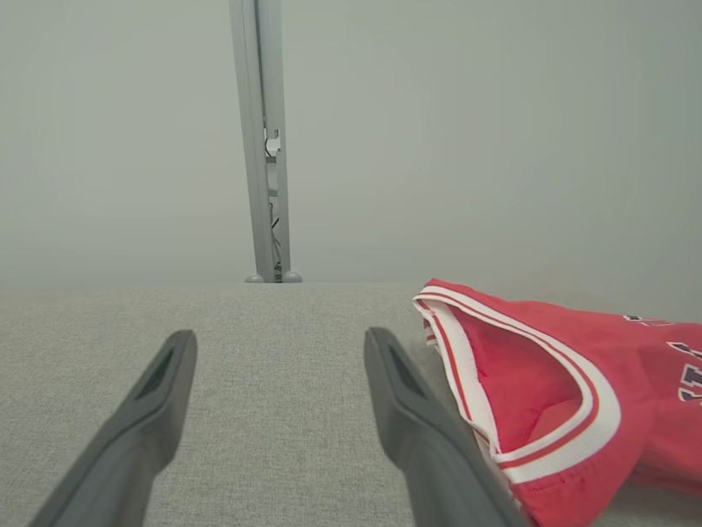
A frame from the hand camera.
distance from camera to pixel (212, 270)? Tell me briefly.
Roughly 31.9 inches.
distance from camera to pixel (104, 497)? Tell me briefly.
Roughly 2.2 inches.
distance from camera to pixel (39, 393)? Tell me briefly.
Roughly 11.5 inches.
